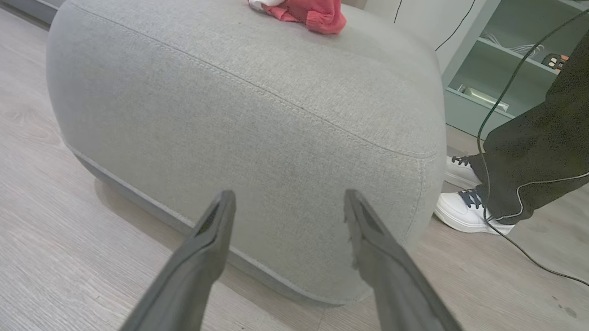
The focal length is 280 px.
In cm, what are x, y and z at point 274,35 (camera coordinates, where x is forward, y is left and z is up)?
(33.5, 2.4, 15.8)

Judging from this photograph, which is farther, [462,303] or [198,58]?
[462,303]

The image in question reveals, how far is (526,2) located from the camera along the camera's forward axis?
1.234 meters

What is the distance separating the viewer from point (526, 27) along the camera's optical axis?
1.279 m

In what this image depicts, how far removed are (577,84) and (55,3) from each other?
150.4cm

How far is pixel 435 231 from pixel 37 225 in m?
0.859

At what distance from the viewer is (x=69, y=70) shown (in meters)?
0.346

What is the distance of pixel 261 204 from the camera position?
30.9 cm

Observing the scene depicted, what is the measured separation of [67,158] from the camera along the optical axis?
1.848 feet

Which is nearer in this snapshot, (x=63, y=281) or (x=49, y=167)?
(x=63, y=281)

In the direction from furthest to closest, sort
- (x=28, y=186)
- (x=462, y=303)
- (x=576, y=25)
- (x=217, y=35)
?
(x=576, y=25) → (x=462, y=303) → (x=28, y=186) → (x=217, y=35)

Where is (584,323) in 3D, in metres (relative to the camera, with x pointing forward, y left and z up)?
(0.630, -0.715, -0.392)

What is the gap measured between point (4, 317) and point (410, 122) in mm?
554

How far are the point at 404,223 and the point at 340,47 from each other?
0.792ft

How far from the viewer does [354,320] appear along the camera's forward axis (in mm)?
467

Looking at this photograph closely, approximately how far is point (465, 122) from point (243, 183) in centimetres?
159.6

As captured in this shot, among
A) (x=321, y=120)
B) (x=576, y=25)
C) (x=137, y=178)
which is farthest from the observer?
(x=576, y=25)

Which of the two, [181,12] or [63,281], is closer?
[181,12]

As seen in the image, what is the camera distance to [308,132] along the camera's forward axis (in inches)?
10.51

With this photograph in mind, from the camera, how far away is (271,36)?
33.0cm

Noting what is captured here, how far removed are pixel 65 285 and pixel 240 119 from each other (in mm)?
366

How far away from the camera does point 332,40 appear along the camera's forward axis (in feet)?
1.253

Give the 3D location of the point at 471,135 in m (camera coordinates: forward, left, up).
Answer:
(1.521, -0.988, 0.170)
